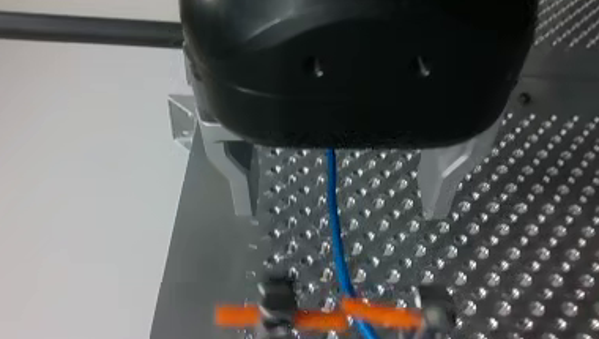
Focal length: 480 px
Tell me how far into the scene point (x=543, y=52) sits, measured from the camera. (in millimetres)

Depth: 506 millimetres.

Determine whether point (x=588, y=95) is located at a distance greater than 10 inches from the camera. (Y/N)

Y

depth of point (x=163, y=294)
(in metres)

About 0.265 metres from the camera.

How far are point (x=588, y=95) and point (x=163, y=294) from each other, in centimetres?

Close to 41.7 centimetres.

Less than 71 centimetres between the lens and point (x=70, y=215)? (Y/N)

Y

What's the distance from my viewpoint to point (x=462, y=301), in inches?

Approximately 10.7 inches.

